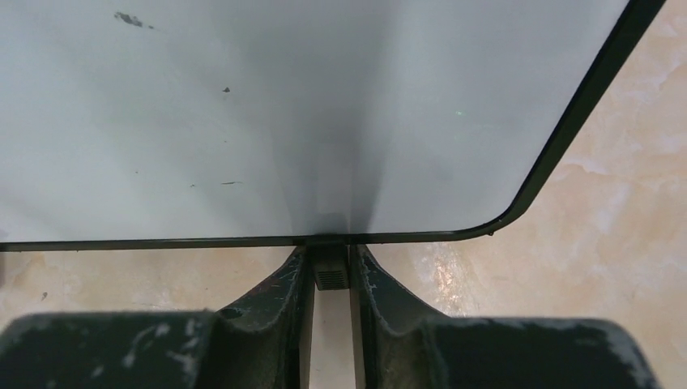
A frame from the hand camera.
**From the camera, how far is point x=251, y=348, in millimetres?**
About 45 millimetres from the camera.

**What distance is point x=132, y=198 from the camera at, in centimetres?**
Somewhere near 10.8 centimetres.

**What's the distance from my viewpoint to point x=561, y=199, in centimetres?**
It's roughly 15.1 centimetres from the lens.

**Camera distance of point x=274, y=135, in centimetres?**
Close to 8.3 centimetres.

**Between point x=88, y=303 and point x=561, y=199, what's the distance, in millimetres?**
Around 212 millimetres, point to point.

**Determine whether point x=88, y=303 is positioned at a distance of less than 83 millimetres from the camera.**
Nope

